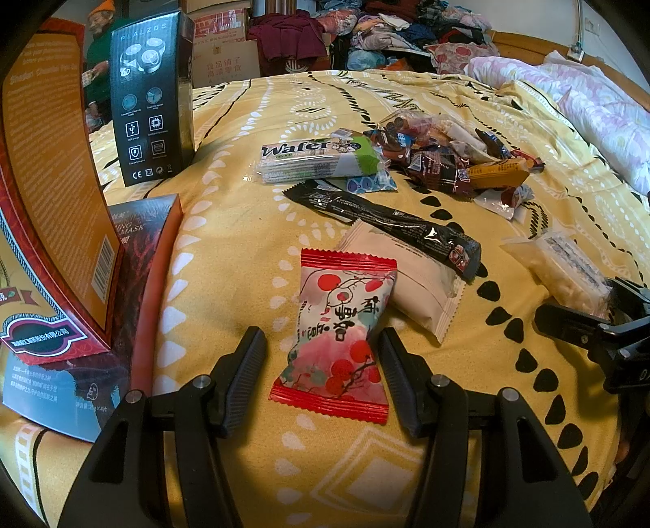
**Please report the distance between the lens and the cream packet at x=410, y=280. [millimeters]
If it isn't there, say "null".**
Approx. 119mm

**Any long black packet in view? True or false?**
True

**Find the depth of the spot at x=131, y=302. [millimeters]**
Approx. 96mm

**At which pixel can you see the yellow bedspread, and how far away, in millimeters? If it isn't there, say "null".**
x=252, y=459, 68mm

